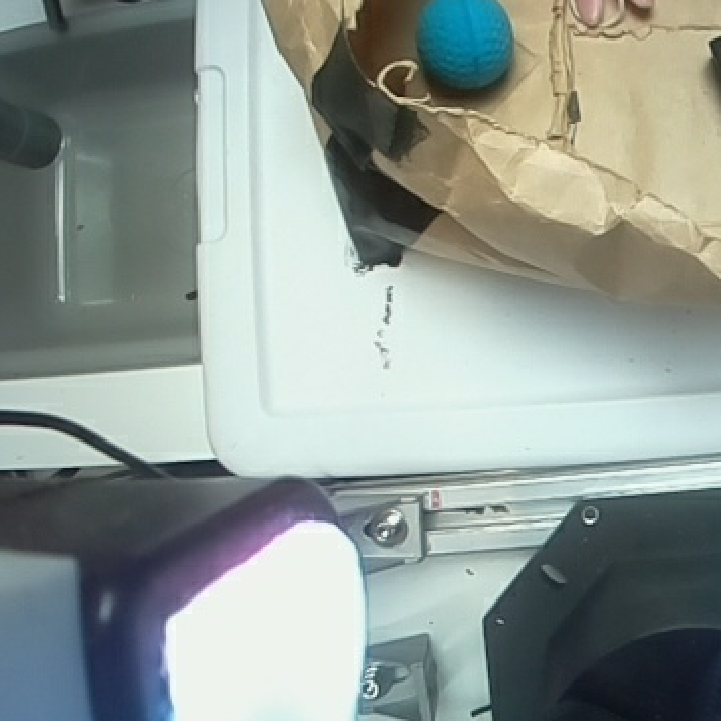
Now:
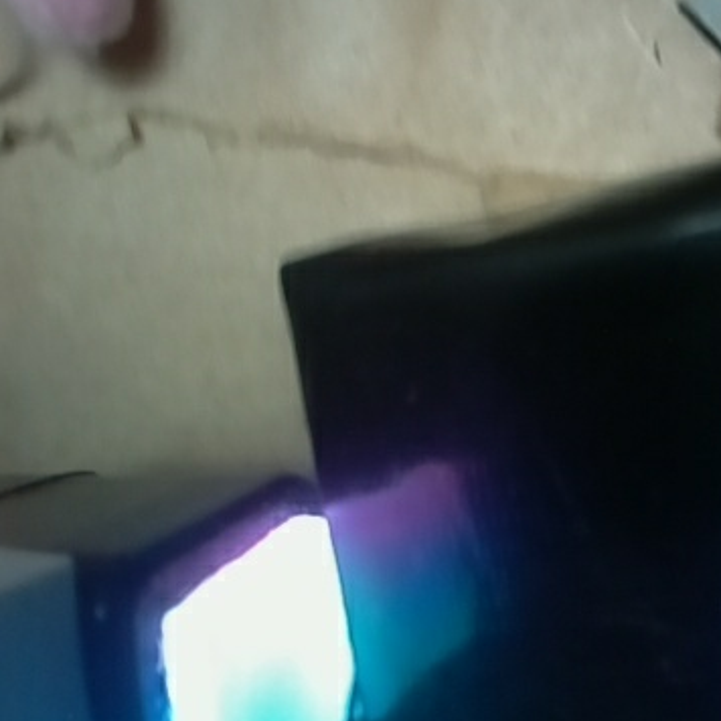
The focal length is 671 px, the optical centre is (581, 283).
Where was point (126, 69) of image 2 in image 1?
[645, 17]
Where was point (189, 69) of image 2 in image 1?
[660, 15]
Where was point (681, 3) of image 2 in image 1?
out of view
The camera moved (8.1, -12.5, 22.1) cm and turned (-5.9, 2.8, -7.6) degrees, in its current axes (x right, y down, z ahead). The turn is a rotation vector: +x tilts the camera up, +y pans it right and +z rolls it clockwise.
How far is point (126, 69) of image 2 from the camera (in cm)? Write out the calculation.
Match in image 1: (645, 17)
Lens distortion: too large to triangulate
Depth ≈ 6.8 cm
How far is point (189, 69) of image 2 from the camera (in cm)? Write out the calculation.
Match in image 1: (660, 15)
Lens distortion: too large to triangulate
Depth ≈ 6.8 cm
